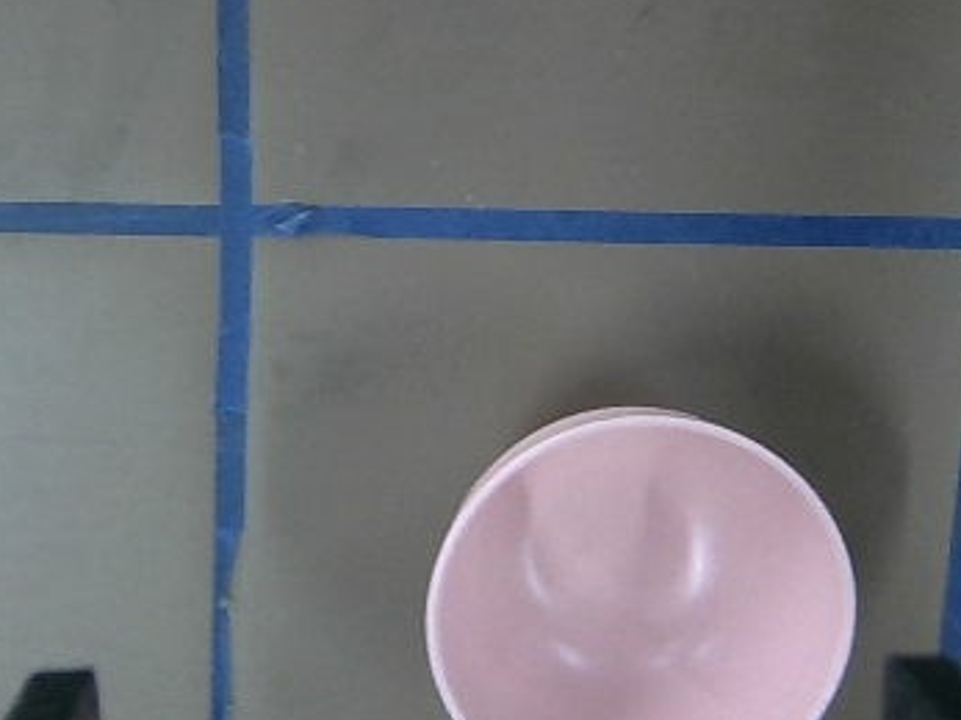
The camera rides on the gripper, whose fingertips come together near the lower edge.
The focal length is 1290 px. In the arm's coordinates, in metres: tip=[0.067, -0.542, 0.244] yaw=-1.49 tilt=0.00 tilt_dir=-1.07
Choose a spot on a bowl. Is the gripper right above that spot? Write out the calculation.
Bowl: pixel (641, 610)
Spot straight below the gripper: (431, 340)
Error right in the image ≈ 0.064 m
Error up in the image ≈ -0.088 m
Image right, in the arm's axes = (cos(yaw), sin(yaw)) = (cos(-1.49), sin(-1.49)) = (0.081, -0.997)
Image up, in the arm's axes = (-sin(yaw), cos(yaw)) = (0.997, 0.081)
Move = error right × image right + error up × image up = 0.064 × (0.081, -0.997) + (-0.088) × (0.997, 0.081) = (-0.083, -0.071) m
Target = tip + move = (0.067, -0.542) + (-0.083, -0.071) = (-0.016, -0.613) m
Distance to move = √((-0.083)² + (-0.071)²) = 0.109 m
Lined up (within 0.02 m)? 0.109 ≥ 0.02, so no
